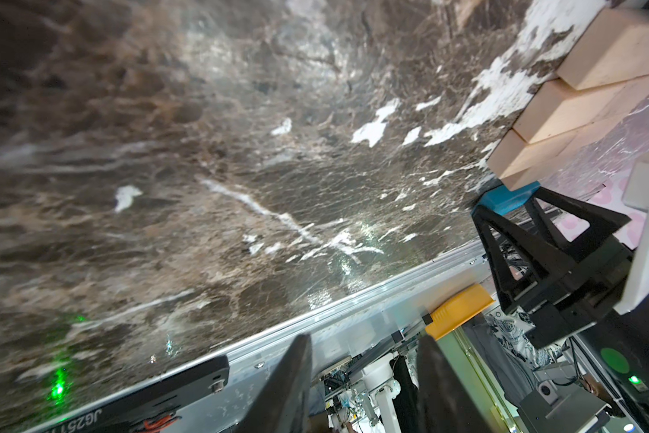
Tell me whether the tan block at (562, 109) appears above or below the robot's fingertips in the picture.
Above.
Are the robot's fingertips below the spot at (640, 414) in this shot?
No.
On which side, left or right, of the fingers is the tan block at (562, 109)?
right
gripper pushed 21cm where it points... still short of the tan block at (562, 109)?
No.
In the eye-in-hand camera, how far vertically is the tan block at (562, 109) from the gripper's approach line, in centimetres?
up 5.4
